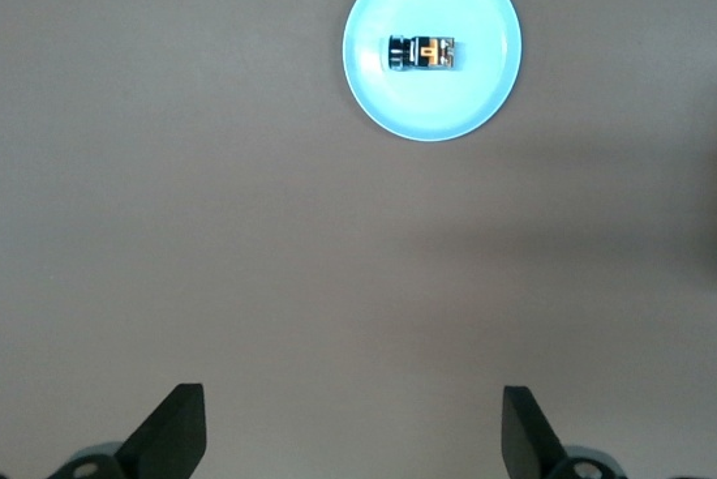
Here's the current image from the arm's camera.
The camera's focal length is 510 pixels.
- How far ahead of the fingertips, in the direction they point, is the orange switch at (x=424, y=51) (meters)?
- About 0.365 meters along the axis.
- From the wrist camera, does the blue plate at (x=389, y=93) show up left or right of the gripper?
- Right, I think.
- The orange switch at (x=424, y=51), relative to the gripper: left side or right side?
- Right, that's it.
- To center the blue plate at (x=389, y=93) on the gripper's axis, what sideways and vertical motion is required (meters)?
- It's 0.013 meters to the right and 0.168 meters up in the gripper's frame.
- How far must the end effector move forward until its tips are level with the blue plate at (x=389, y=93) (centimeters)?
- That'd be 40.4 centimeters.
